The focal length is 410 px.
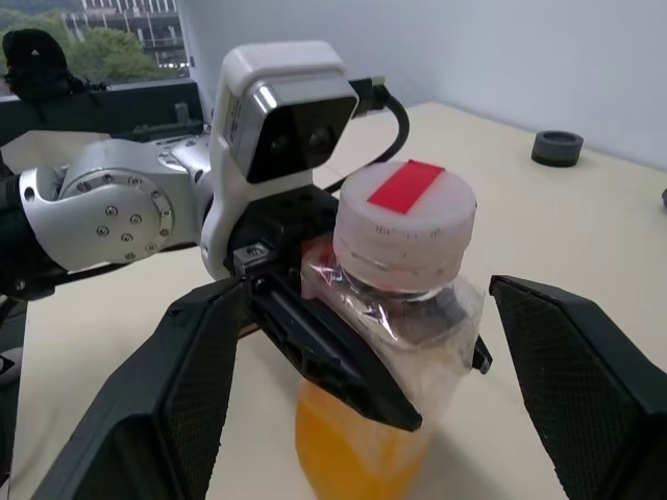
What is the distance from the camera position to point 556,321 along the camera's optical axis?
0.076m

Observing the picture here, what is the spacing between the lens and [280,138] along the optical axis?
152 millimetres

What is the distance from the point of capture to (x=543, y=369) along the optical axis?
0.080m

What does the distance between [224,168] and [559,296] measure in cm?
13.3

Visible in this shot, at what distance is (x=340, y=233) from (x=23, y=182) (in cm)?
18.1

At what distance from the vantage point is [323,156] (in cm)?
17.9

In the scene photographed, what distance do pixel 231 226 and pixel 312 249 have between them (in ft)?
0.170

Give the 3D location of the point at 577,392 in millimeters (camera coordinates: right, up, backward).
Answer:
(43, -24, -69)

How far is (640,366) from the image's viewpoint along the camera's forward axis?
2.47 inches

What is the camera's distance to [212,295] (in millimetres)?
86

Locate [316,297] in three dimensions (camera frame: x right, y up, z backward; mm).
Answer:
(-3, -16, -140)

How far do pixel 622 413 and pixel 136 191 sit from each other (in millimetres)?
213

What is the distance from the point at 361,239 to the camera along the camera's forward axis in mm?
111

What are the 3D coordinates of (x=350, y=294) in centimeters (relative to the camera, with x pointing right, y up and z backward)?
(0.8, -1.4, -12.7)

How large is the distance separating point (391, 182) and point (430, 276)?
2.9cm

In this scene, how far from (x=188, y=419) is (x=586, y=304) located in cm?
7.3

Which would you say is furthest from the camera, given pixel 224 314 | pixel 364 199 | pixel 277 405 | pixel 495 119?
pixel 495 119

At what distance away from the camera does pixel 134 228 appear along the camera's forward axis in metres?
0.217

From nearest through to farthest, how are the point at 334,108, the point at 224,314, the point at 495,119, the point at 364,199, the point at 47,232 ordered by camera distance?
the point at 224,314
the point at 364,199
the point at 334,108
the point at 47,232
the point at 495,119

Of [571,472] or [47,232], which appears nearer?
[571,472]

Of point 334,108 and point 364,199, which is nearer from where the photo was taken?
point 364,199

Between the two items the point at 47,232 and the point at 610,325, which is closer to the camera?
the point at 610,325

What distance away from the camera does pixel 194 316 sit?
0.250ft
